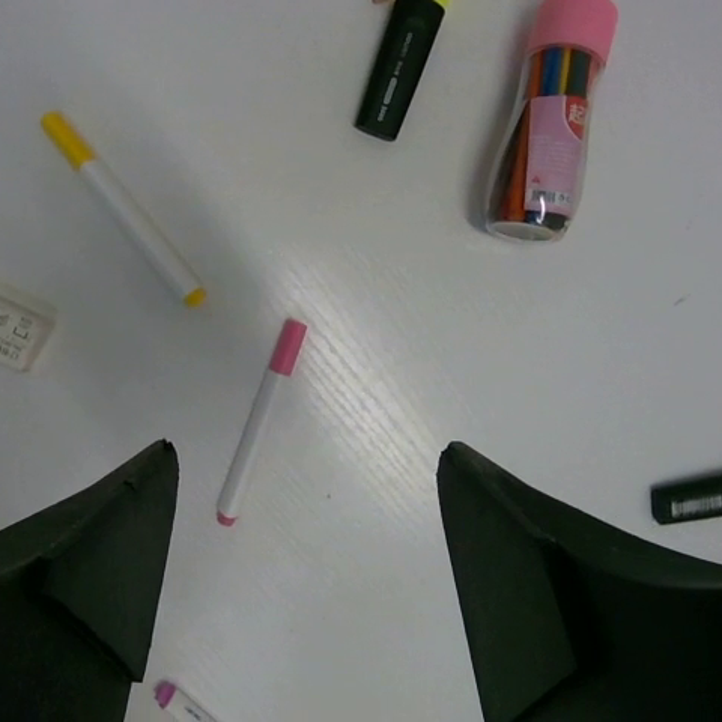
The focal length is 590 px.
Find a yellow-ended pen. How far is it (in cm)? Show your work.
Location: (169, 263)
Edges: (47, 113), (200, 302)
Apparent size = √((200 - 47)² + (302 - 113)²) = 243 px
Physical size ≈ 12.4 cm
Distance from the camera = focal length × physical size / apparent size = 590 × 12.4 / 243 = 30.1 cm
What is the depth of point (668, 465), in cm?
37.2
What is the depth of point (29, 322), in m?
0.305
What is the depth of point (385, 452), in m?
0.348
